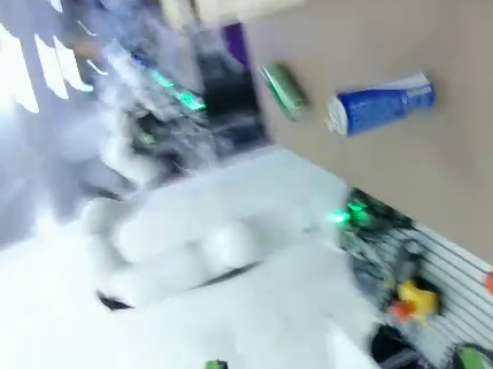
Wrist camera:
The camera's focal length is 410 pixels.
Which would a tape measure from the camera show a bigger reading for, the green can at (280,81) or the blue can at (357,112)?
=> the green can
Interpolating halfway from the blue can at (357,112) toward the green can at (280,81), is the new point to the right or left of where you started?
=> left
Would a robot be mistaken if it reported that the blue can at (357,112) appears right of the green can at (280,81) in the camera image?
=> no
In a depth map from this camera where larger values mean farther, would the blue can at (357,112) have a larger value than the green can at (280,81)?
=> no
